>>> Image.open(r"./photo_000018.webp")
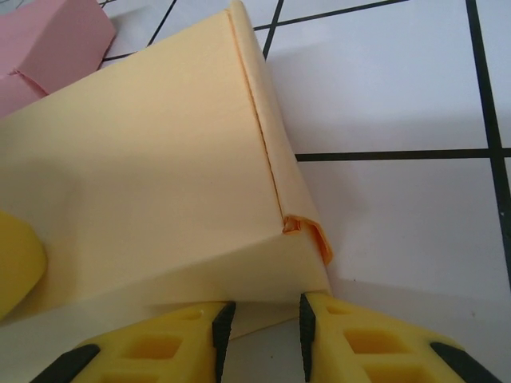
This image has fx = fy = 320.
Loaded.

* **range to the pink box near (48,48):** 19.9 centimeters
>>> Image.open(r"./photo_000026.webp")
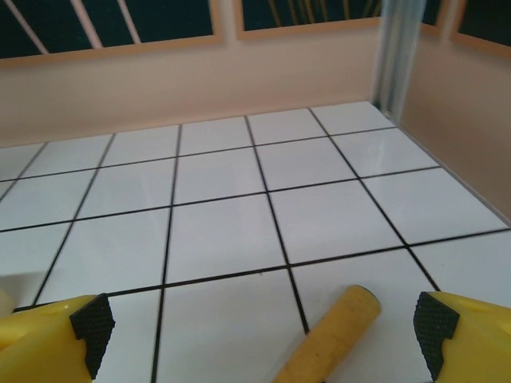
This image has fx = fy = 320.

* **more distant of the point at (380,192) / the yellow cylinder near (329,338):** The point at (380,192)
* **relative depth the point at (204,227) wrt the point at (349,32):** -17.8 centimeters
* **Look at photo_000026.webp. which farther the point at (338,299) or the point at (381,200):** The point at (381,200)
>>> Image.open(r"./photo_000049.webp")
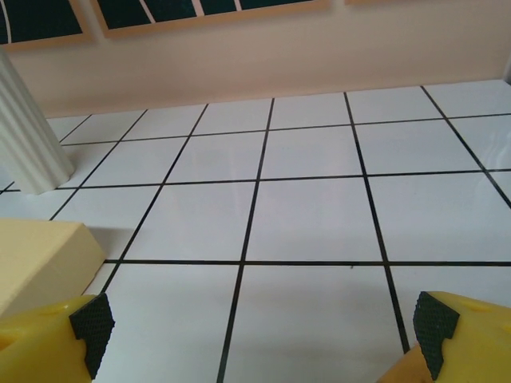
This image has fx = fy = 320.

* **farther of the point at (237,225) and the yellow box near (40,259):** The point at (237,225)
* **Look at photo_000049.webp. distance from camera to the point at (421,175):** 27.8 centimeters
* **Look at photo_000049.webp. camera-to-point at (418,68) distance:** 43.9 centimeters
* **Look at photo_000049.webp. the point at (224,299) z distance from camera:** 20.9 centimeters
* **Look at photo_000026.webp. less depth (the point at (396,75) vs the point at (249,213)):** The point at (249,213)
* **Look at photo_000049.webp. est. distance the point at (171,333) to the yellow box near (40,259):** 10.0 centimeters
